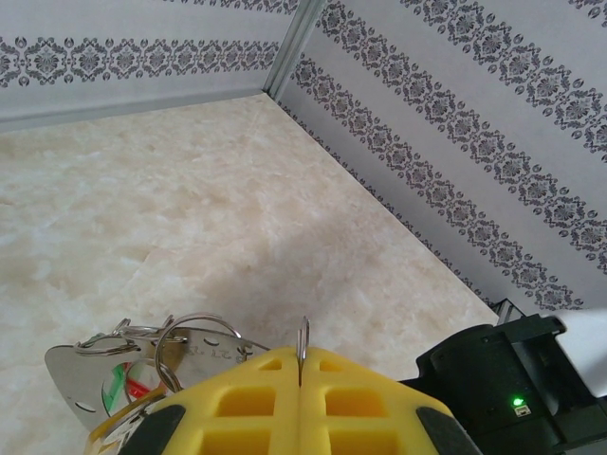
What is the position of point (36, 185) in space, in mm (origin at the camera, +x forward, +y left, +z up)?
(470, 332, 58)

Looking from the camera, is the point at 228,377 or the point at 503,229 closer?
the point at 228,377

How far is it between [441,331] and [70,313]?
55.0cm

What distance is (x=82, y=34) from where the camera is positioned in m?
0.527

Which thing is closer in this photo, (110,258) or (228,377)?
(228,377)

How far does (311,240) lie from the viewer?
634mm

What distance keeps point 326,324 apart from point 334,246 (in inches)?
6.22

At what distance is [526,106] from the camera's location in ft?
2.120

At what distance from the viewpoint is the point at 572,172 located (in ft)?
2.096

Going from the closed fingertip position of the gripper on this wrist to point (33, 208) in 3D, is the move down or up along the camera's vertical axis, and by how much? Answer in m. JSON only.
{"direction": "up", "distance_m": 0.062}

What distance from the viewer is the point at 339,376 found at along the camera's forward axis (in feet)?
0.244

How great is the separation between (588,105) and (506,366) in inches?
23.29

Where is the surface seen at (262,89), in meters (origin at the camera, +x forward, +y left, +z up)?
(0.932, 0.087, 0.353)

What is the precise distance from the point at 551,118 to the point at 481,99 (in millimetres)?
121

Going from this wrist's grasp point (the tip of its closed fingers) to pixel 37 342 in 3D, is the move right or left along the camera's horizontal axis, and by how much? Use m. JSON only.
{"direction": "left", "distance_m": 0.256}

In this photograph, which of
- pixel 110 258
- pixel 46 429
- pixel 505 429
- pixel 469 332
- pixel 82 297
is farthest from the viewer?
pixel 110 258

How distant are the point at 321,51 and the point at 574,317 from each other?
78.4 cm

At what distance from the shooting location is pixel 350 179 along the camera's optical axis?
2.665ft

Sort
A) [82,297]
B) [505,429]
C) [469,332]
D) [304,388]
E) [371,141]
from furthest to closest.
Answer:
[371,141] > [82,297] > [469,332] > [505,429] > [304,388]

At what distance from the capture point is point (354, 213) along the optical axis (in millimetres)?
738

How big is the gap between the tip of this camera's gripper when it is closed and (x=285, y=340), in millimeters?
410

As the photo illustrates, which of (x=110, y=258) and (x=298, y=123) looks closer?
(x=110, y=258)

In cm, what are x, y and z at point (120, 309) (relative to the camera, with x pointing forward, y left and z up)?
(42.0, 20.0, -8.9)

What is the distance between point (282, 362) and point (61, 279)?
419 millimetres

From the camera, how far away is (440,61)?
0.704 metres

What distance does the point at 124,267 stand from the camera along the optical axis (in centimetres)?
45.3

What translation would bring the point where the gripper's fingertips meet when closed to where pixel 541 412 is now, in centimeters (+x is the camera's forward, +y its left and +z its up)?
(10.1, -12.8, -6.2)
